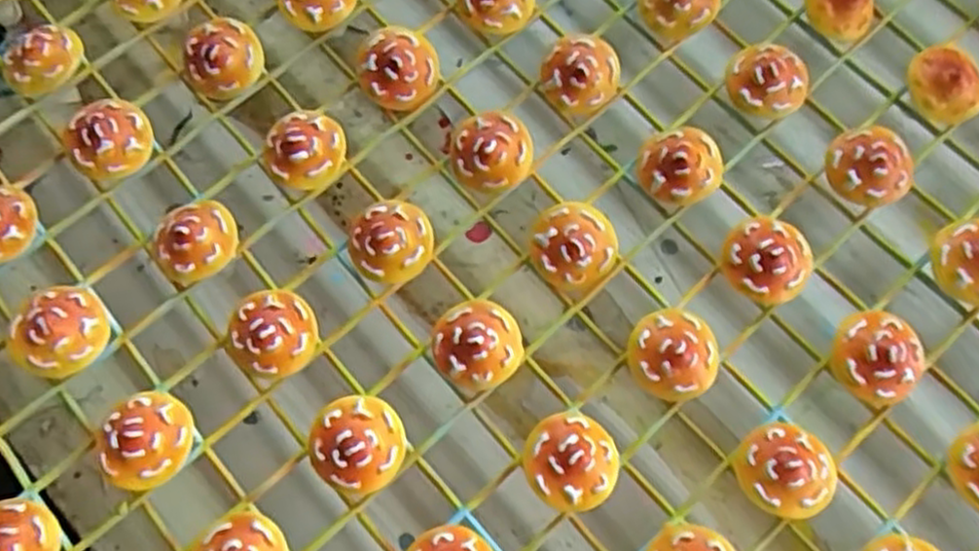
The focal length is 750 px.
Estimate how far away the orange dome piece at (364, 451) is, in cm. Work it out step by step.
Edges: (357, 394), (357, 496)
Real size ≈ 2.2 cm
Apparent size = 496 - 394 = 102 px
Depth = focal length · real size / apparent size = 750 · 2.2 / 102 = 16.2 cm
